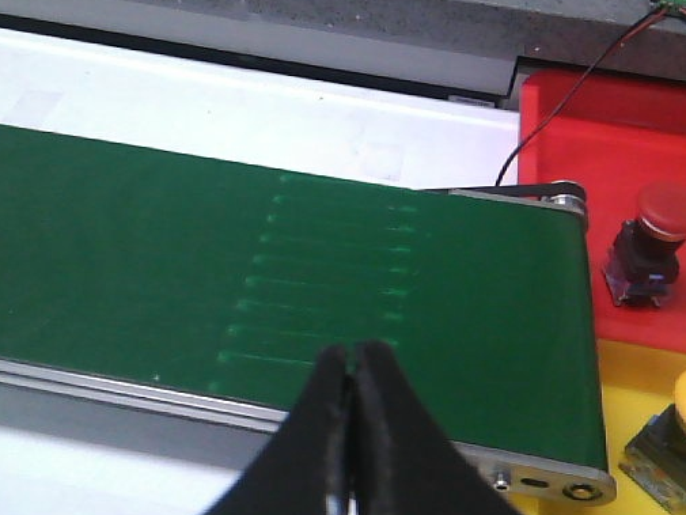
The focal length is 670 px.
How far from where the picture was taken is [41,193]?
0.371 metres

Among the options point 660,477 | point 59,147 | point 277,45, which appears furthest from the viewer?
point 277,45

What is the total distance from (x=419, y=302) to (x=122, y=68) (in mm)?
379

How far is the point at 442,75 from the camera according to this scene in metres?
0.545

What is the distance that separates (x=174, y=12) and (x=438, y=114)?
23.5 cm

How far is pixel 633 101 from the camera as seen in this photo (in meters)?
0.513

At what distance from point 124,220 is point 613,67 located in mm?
364

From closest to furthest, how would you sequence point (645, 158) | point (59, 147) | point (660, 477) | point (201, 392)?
point (201, 392)
point (660, 477)
point (59, 147)
point (645, 158)

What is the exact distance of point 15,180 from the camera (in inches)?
14.86

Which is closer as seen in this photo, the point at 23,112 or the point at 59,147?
the point at 59,147

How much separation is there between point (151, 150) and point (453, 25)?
0.245 metres

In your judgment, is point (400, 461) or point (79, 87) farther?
point (79, 87)

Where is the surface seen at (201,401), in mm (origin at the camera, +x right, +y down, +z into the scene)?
(-62, 63, 299)

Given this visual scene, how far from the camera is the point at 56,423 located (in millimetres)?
363

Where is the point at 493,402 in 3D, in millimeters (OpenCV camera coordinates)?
(67, 64, 300)

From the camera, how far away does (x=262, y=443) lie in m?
0.357

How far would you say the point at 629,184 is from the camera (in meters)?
0.493

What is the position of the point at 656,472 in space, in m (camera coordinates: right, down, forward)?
(0.152, 0.104, 0.333)

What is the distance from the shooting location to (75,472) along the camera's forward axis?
0.347 meters

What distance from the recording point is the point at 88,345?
12.25 inches

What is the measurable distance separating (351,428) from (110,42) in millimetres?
584

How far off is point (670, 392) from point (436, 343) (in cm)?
15.5
